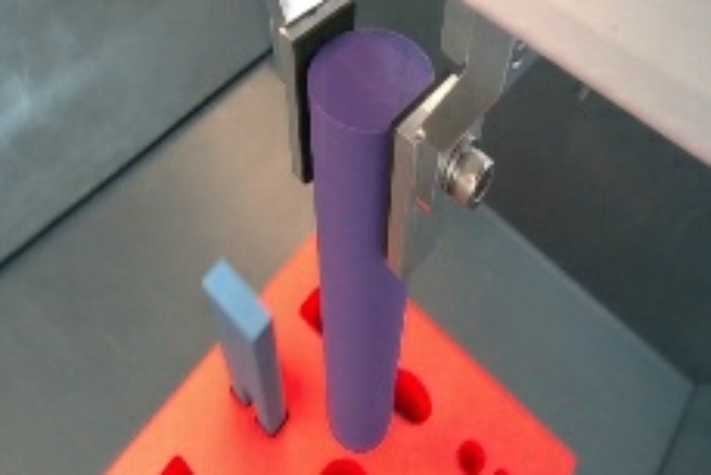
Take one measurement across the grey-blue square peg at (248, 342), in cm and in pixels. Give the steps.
Actual span: about 10.0 cm
Endpoints: (222, 258), (275, 427)
Span in pixels = sqrt((275 - 222)^2 + (427 - 258)^2) = 177 px
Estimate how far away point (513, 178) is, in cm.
44.5
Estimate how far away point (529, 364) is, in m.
0.41
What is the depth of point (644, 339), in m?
0.42
